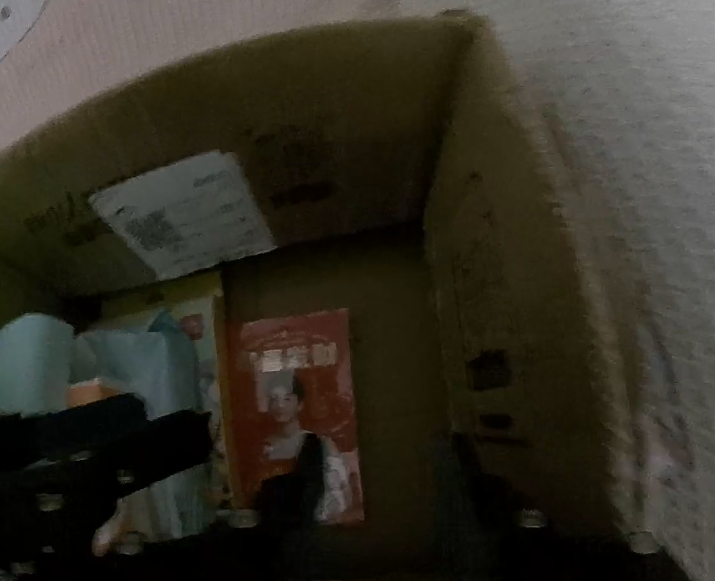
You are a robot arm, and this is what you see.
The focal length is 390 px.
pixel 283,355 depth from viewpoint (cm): 25.6
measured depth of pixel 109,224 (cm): 17.5
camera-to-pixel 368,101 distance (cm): 14.4
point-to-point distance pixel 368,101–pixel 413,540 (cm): 25.3
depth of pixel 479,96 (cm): 12.4
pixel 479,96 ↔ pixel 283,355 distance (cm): 19.7
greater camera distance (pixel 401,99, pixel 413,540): pixel 413,540
